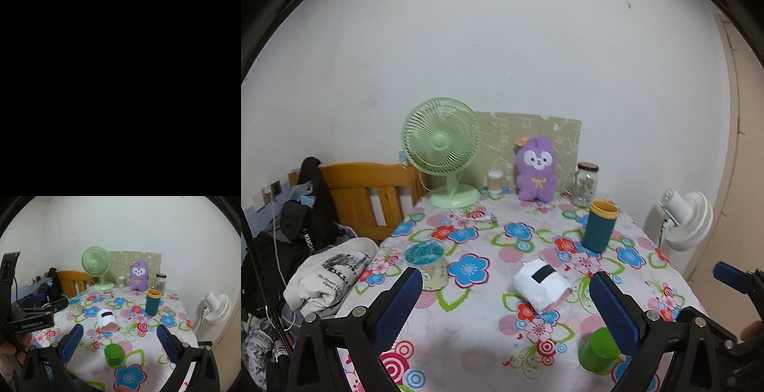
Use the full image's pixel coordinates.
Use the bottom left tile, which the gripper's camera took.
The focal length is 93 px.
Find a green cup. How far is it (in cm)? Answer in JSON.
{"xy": [114, 354], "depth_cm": 20.3}
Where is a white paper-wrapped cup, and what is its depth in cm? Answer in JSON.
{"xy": [107, 319], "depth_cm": 30.2}
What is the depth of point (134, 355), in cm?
23.9
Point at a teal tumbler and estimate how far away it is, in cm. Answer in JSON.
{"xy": [152, 302], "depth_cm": 37.8}
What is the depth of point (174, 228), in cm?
46.1
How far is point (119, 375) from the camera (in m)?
0.181
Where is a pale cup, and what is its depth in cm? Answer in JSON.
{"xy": [75, 306], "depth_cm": 38.4}
